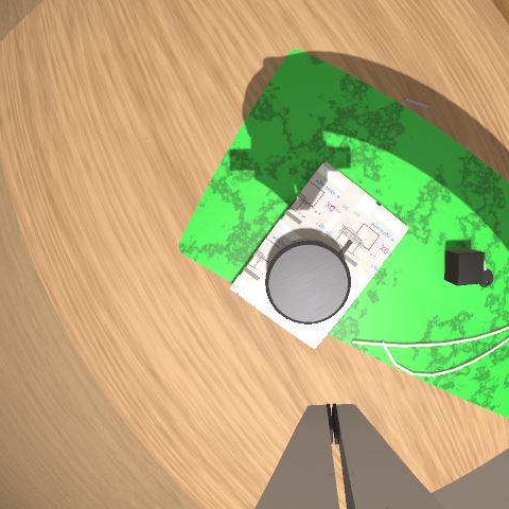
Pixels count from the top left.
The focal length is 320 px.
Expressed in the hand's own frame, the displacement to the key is 219 millimeters right, 4 millimeters up and 244 millimeters forward.
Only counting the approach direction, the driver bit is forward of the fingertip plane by 244 millimeters.
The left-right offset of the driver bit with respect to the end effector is 121 millimeters right.
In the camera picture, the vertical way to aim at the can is up.
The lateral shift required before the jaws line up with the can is 7 millimeters left.
